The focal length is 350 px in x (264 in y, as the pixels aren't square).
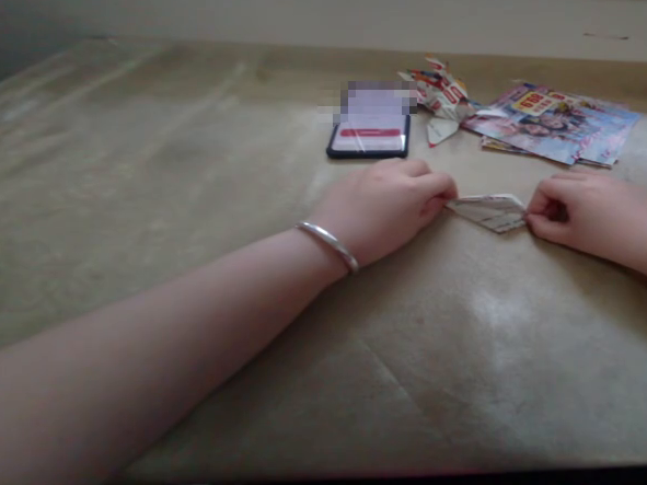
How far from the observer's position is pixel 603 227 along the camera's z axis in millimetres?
189

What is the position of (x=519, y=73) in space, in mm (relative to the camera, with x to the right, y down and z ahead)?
(248, -311, 393)

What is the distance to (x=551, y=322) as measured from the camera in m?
0.216

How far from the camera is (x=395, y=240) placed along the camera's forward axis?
0.812 ft

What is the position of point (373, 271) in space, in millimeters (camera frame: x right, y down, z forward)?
(36, 29, 284)

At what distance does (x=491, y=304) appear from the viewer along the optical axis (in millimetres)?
236

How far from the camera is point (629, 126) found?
28.4 centimetres

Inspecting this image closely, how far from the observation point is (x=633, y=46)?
328 millimetres

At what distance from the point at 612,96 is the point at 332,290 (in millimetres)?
445

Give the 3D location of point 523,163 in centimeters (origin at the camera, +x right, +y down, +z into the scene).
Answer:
(18.4, -9.9, 29.7)

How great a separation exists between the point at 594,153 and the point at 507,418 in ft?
1.003

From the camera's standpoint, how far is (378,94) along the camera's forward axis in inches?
15.32

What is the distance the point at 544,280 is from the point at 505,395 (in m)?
0.097

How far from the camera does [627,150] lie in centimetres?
26.9

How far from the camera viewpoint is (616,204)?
0.179 metres
